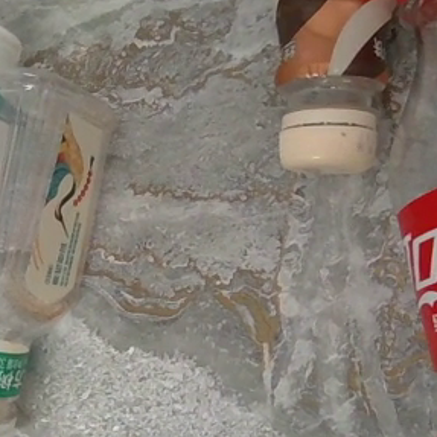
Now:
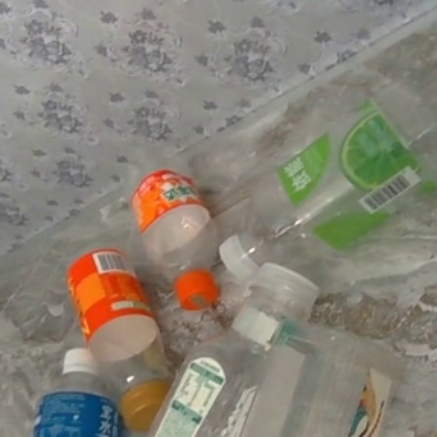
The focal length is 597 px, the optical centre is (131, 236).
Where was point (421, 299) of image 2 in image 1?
[136, 35]
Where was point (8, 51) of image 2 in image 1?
out of view
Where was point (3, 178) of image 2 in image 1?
out of view
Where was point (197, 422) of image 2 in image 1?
out of view
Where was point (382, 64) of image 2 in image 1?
out of view
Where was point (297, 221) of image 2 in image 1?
out of view
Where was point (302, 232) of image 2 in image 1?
out of view
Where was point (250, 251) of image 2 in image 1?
out of view
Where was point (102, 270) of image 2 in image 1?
out of view
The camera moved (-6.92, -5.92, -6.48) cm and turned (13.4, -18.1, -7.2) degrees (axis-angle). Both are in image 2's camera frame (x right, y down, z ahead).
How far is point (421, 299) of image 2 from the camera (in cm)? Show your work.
In image 1: (136, 35)
Lens distortion: small
Without the rotation = (136, 35) rotated by (-13.4, 18.1, 7.2) degrees = (344, 189)
Parallax in y = 189 − 299 = -110 px
Pixels from centre = 189 − 236 = -47 px
Depth = (focal length × move down − pixels from centre × move ahead) / parallax = (597 × (-5.92) − (-47) × (-6.48)) / (-110) = (-3534.24 − 304.56) / (-110) = -3838.8 / (-110) = 34.9 cm
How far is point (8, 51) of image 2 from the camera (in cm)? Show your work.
In image 1: out of view, so can't triangulate
Depth by eye ≈ 51.1 cm
